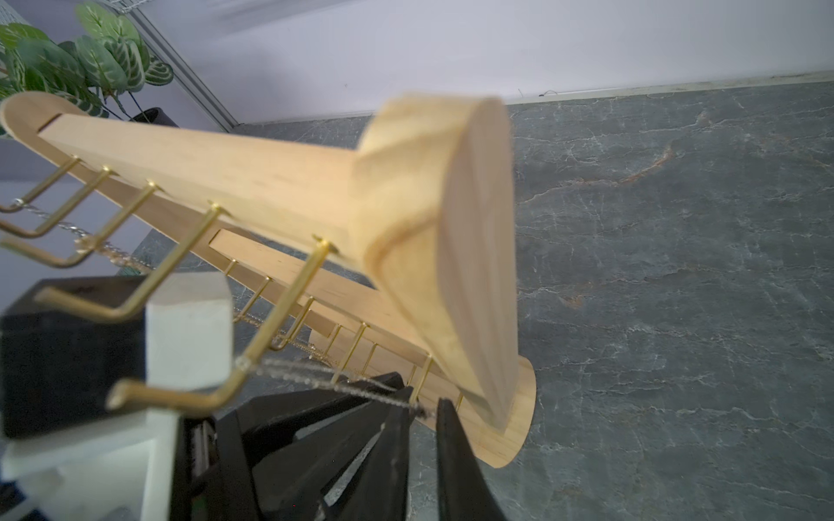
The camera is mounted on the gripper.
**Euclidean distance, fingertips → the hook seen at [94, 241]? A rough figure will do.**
12 cm

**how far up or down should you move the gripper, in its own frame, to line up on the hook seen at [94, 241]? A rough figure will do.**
up: 5 cm

